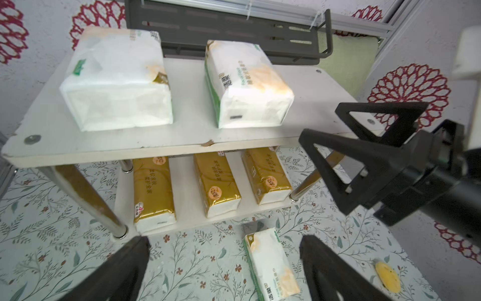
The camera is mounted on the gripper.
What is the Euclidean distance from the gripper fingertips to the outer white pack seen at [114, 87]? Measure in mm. 160
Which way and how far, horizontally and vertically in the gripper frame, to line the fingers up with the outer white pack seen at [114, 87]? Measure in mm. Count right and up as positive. [-105, 66]
